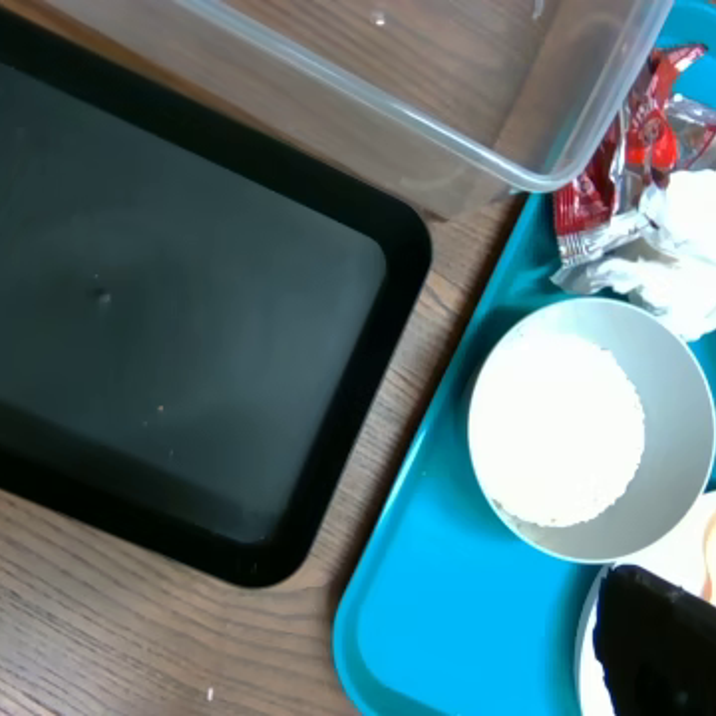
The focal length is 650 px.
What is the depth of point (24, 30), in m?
0.287
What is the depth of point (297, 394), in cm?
32.2
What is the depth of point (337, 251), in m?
0.326
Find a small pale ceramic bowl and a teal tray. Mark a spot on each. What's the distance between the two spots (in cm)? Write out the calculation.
Small pale ceramic bowl: pixel (605, 321), depth ≈ 31.1 cm
Teal tray: pixel (456, 623), depth ≈ 32.8 cm
Gap in the image plane ≈ 16.7 cm
Depth gap = 32.8 - 31.1 = 1.7 cm
Straight-line distance = √(gap in the image plane² + depth gap²) = √(16.7² + 1.7²) = 16.8 cm
